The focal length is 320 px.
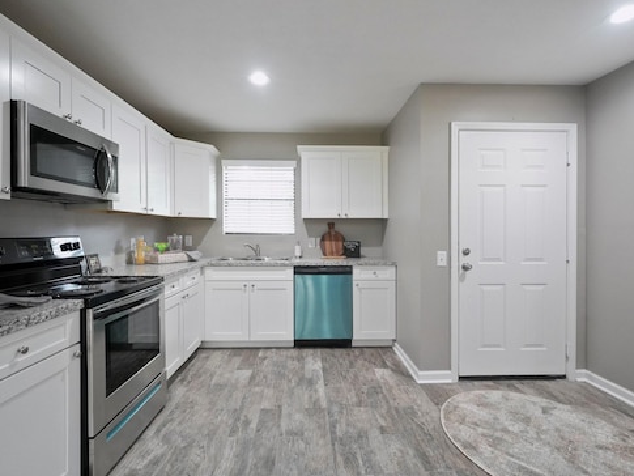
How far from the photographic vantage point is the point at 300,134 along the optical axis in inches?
160

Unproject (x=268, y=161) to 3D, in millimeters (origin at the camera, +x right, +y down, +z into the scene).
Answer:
(-617, -971, 4002)

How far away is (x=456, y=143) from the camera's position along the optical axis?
8.81ft

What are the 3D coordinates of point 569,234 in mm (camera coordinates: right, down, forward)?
(2155, -32, 2754)

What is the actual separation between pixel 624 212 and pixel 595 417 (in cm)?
150

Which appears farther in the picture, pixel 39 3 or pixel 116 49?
pixel 116 49

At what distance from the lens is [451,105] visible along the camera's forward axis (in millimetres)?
2693

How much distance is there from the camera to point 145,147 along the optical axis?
9.39 feet

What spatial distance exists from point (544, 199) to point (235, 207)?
329 centimetres

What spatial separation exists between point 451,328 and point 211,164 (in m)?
3.12

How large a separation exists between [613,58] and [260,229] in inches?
142

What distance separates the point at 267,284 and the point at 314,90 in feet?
6.58

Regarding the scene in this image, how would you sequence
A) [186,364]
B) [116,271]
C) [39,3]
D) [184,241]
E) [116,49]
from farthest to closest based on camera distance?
[184,241] → [186,364] → [116,271] → [116,49] → [39,3]

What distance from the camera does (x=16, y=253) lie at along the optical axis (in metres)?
1.81

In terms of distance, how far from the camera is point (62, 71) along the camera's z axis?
1.82 m

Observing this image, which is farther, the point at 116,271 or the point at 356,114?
the point at 356,114

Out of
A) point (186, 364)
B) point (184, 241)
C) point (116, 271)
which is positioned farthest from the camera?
point (184, 241)

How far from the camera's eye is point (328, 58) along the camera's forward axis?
2.25m

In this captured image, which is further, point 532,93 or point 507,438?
point 532,93

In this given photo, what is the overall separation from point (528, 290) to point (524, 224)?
0.58 m

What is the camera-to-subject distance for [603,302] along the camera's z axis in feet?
8.65

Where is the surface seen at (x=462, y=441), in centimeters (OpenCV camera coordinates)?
(87, 123, 196)

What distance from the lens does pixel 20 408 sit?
1.23 m
